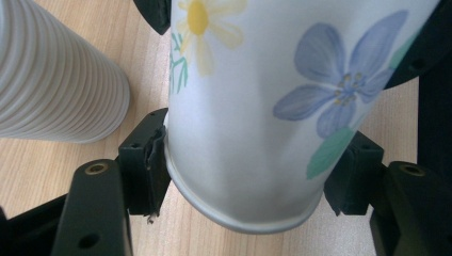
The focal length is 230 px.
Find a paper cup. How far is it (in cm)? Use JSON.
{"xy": [65, 93], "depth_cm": 12.2}
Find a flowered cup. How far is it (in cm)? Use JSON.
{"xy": [283, 66], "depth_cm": 4.4}
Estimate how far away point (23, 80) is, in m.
0.10
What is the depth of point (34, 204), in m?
0.17
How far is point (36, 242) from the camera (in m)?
0.06
